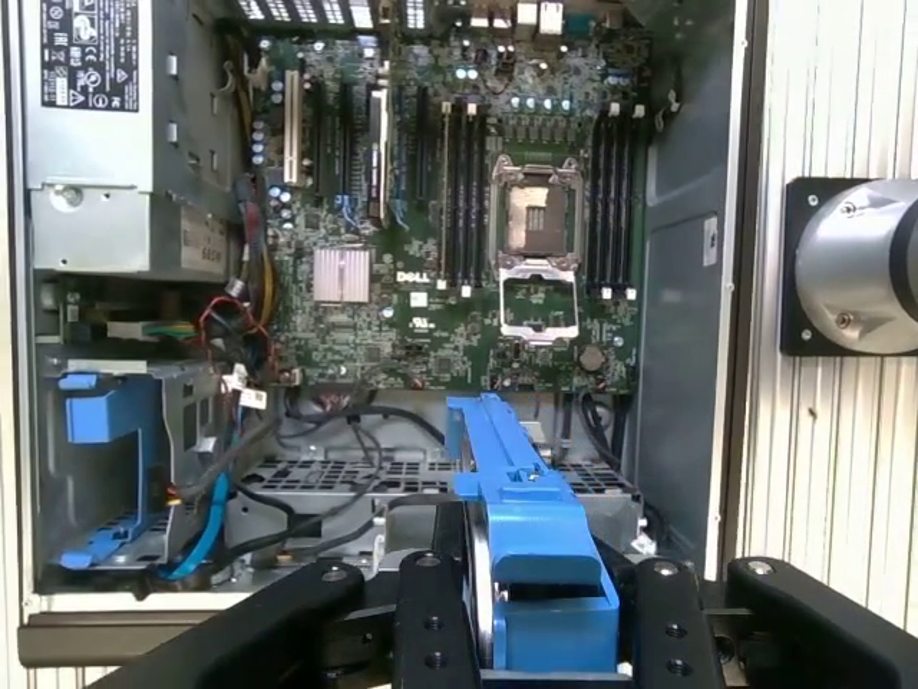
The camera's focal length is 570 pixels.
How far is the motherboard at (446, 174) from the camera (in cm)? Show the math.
True size: about 29.3 cm
Edges: (442, 388), (450, 27)
Apparent size = sqrt((450 - 442)^2 + (388 - 27)^2) = 361 px
Depth = focal length * true size / apparent size = 570 * 29.3 / 361 = 46.3 cm
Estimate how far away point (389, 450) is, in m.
0.494
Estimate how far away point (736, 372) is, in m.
0.335
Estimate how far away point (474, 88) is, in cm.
46.1
